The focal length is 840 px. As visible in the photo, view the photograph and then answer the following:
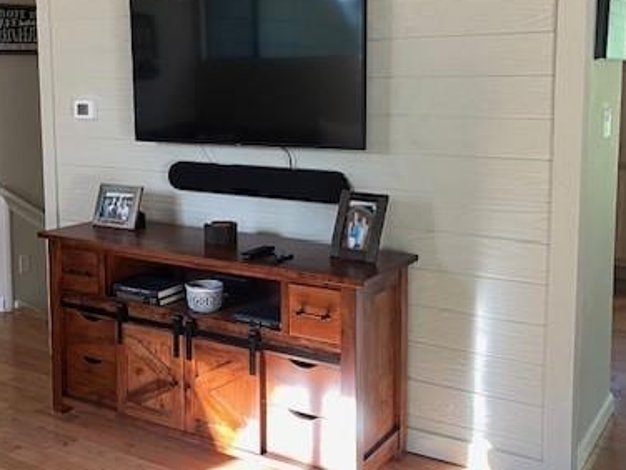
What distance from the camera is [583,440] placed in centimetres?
312

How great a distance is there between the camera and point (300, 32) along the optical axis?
3.01 m

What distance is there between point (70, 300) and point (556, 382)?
1.86 m

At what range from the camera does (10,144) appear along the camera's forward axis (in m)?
4.97

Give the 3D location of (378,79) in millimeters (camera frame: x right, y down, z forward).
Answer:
(235, -558, 3001)

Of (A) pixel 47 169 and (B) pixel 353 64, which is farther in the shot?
(A) pixel 47 169

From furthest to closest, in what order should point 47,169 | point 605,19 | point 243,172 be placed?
point 47,169 → point 243,172 → point 605,19

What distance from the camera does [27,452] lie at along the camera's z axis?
311 cm

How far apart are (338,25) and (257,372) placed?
1.25 m

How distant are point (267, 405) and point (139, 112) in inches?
52.7

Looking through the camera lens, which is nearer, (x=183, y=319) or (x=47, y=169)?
(x=183, y=319)

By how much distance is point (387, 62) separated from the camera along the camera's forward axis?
297 centimetres

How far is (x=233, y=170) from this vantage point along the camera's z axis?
10.9 ft

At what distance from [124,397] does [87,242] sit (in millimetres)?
626

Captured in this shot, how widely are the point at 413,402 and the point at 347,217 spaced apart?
2.49 ft

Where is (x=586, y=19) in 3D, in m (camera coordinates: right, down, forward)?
(0.84, -0.67, 2.62)

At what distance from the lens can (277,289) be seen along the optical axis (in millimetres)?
3319

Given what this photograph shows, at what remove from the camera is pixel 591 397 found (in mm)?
3231

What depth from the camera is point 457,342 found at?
305 cm

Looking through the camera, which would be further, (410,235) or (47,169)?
(47,169)

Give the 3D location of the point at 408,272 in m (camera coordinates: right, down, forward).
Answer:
(0.34, 0.13, 3.08)

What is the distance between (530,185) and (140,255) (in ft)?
4.58

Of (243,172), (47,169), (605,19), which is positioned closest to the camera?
(605,19)
